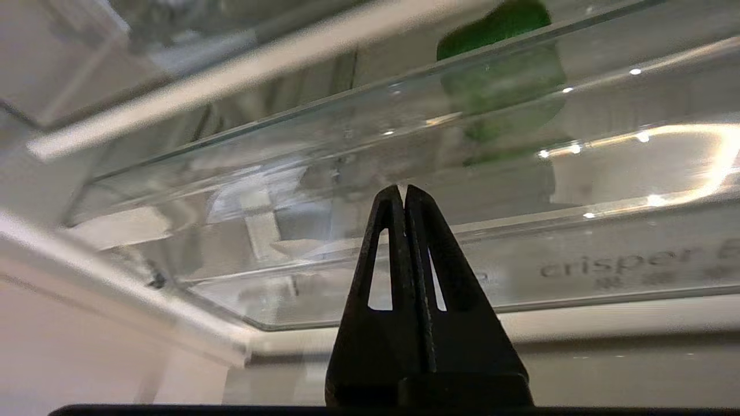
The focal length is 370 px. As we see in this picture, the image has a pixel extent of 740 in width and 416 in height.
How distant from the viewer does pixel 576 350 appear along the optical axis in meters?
0.220

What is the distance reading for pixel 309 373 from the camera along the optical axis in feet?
0.914
